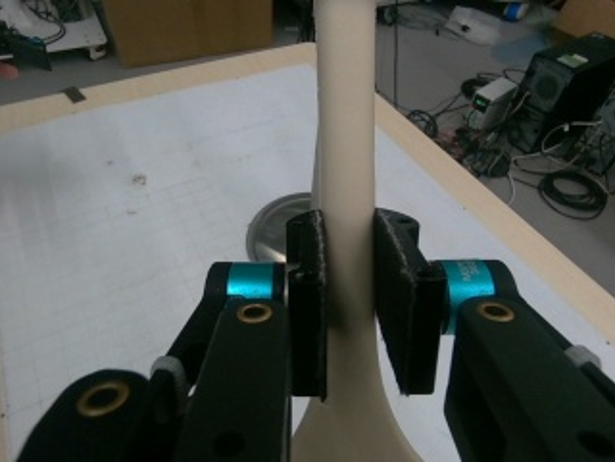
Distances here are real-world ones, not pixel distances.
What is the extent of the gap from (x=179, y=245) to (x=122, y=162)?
165mm

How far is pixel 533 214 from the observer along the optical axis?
1.45 m

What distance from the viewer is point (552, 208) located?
4.833 feet

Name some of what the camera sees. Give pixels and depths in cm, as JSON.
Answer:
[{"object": "handle", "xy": [344, 145], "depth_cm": 9.8}]

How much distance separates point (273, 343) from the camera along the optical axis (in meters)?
0.06

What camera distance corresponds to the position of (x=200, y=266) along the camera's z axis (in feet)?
1.42

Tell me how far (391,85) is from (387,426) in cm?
202.2

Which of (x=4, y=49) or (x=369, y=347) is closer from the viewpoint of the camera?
(x=369, y=347)

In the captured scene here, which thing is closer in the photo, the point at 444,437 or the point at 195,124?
the point at 444,437

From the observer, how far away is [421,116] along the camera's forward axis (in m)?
1.80

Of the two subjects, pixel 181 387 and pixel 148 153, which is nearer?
pixel 181 387

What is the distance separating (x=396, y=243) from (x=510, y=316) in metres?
0.03

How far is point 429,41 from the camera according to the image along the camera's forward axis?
2.30 metres

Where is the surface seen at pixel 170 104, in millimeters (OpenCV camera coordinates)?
(-205, -188, 619)

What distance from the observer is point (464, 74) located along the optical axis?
2.09 m

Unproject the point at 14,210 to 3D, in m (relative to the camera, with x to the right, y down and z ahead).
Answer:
(-0.332, -0.023, 0.468)

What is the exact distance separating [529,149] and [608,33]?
101.9 centimetres

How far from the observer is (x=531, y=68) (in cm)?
151.6
